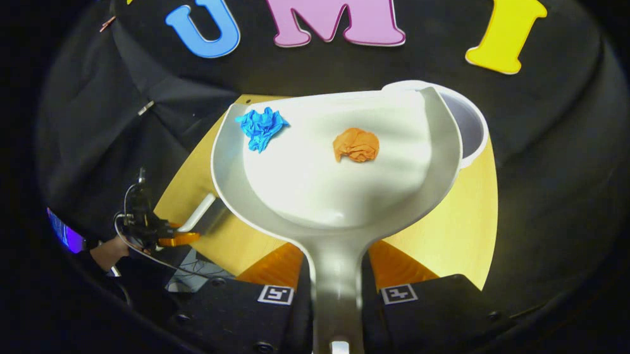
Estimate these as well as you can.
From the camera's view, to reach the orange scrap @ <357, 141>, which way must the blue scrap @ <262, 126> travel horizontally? right
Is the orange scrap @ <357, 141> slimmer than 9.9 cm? yes
